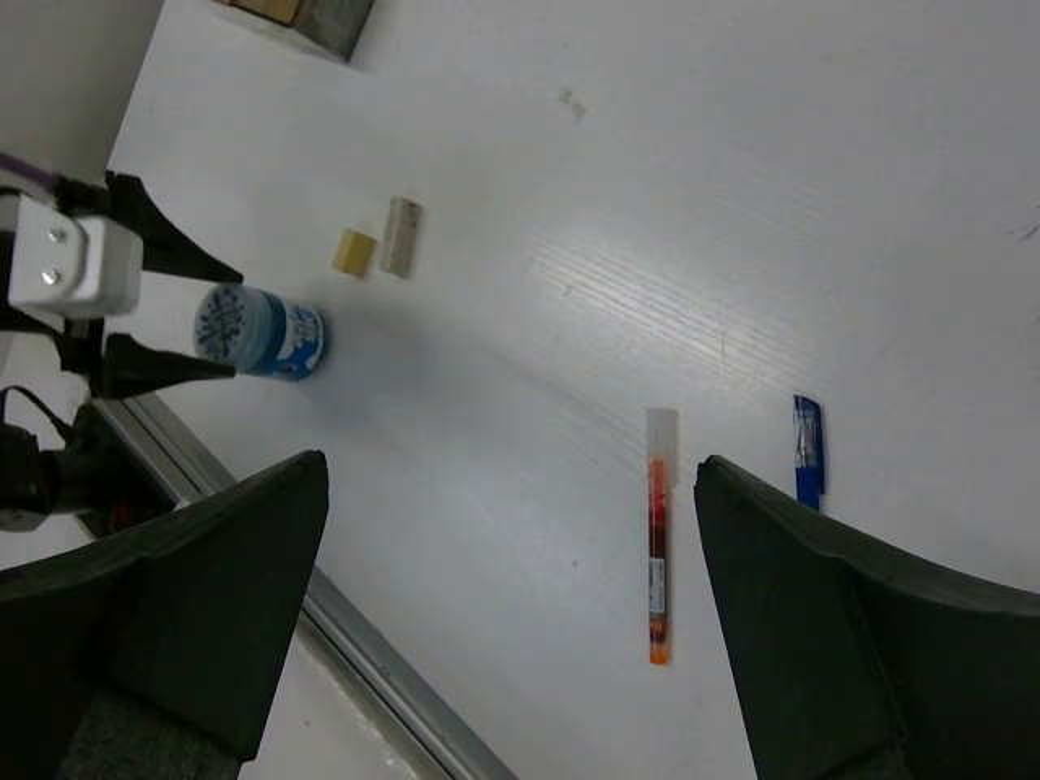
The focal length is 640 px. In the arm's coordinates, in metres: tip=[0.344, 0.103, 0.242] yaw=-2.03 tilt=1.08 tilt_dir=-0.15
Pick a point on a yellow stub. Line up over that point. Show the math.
Yellow stub: at (355, 251)
Going straight down, the gripper lands at: (731, 468)
Offset right in the image ≈ -0.268 m
Offset up in the image ≈ 0.160 m
Image right, in the arm's axes = (cos(yaw), sin(yaw)) = (cos(-2.03), sin(-2.03)) = (-0.443, -0.896)
Image up, in the arm's axes = (-sin(yaw), cos(yaw)) = (0.896, -0.443)
Move = offset right × image right + offset up × image up = -0.268 × (-0.443, -0.896) + 0.160 × (0.896, -0.443) = (0.262, 0.169) m
Target = tip + move = (0.344, 0.103) + (0.262, 0.169) = (0.606, 0.272) m
Distance to move = √(0.262² + 0.169²) = 0.312 m
Lined up before moving (within 0.02 m)? 0.312 ≥ 0.02, so no
